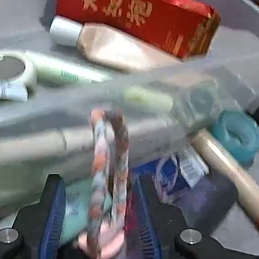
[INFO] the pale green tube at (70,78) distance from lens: 182 mm
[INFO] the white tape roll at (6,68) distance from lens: 156 mm
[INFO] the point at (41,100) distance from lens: 86 mm
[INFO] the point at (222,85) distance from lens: 150 mm
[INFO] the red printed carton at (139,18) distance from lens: 217 mm
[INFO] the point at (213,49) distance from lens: 249 mm
